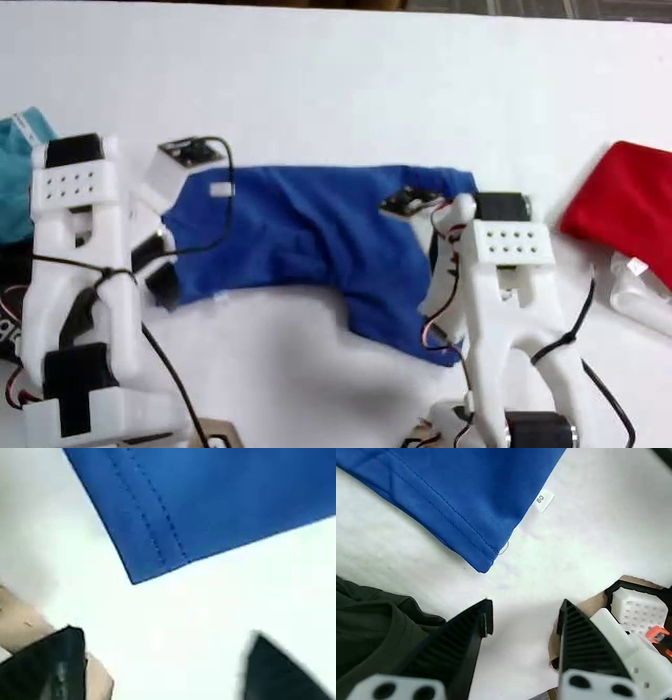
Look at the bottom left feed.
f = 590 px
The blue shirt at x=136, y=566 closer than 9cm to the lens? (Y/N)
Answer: N
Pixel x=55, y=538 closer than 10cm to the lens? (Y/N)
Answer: N
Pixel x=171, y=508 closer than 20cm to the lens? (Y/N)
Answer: Y
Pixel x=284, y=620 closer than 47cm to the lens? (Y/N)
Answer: Y
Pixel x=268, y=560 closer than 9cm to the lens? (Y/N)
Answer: N
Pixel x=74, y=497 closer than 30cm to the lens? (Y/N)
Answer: Y
